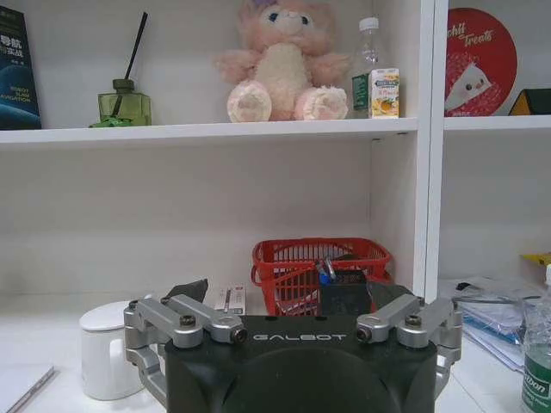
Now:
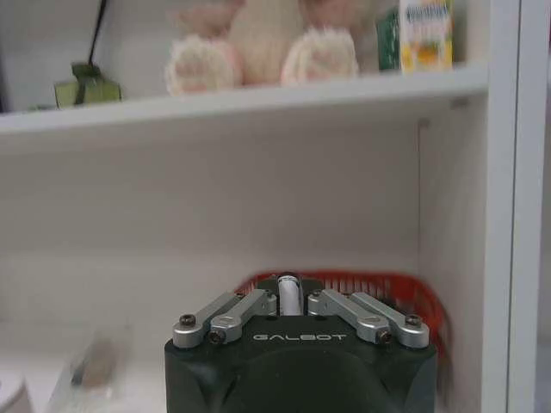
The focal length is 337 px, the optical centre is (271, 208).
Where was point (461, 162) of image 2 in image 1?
[401, 166]
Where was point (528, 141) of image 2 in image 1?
[434, 157]
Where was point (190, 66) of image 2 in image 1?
[249, 103]
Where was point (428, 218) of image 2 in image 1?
[378, 200]
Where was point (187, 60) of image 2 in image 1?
[248, 99]
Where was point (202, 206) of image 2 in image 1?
[217, 194]
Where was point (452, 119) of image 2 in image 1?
[396, 140]
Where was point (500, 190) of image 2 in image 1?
[422, 182]
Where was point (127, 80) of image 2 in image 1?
[156, 94]
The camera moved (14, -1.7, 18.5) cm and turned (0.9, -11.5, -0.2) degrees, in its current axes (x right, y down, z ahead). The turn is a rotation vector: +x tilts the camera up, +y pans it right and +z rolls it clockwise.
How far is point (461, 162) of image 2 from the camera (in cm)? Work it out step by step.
In image 1: (401, 166)
Lens distortion: small
Without the rotation = (401, 166) rotated by (-0.9, 11.5, 0.2) degrees = (486, 168)
Disparity in x = 486 - 461 = 25 px
Pixels from centre = 486 - 271 = 215 px
Depth = (focal length * move right - pixels from centre * move ahead) / disparity = (337 * 14 - 215 * 18.5) / 25 = (4718 - 3977.5) / 25 = 740.5 / 25 = 29.6 cm
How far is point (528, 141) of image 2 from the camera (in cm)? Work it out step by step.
In image 1: (434, 157)
Lens distortion: small
Without the rotation = (434, 157) rotated by (-0.9, 11.5, 0.2) degrees = (527, 157)
Disparity in y = 157 - 141 = 16 px
Pixels from centre = 157 - 208 = -51 px
Depth = (focal length * move down - pixels from centre * move ahead) / disparity = (337 * (-1.7) - (-51) * 18.5) / 16 = (-572.9 - (-943.5)) / 16 = 370.6 / 16 = 23.2 cm
